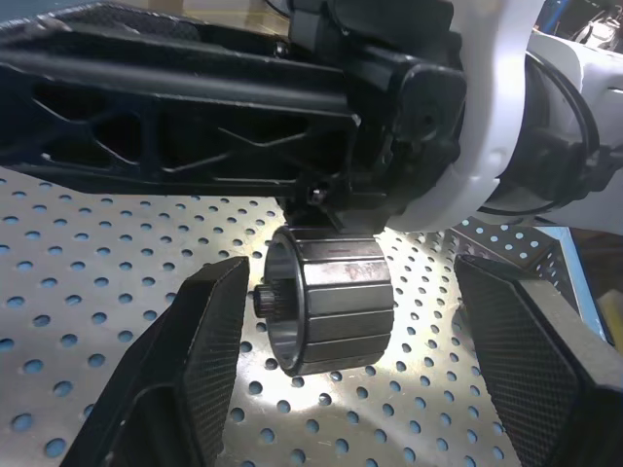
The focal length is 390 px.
Determine whether the metal roller @ (323,299) is wider than 2 inches.
Options: Yes | No
No
What's the distance from my viewpoint to the metal roller @ (323,299)?
Options: 1.7 inches | 3.4 inches | 0.9 inches | 0.4 inches
3.4 inches
